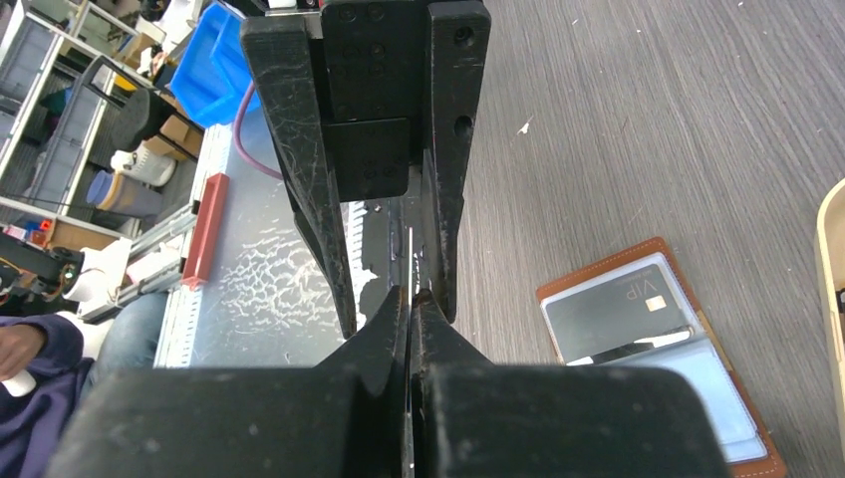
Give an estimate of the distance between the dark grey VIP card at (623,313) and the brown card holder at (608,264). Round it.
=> 4 cm
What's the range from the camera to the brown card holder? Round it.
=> 32 cm
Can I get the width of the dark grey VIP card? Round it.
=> 5 cm
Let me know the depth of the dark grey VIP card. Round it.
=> 30 cm
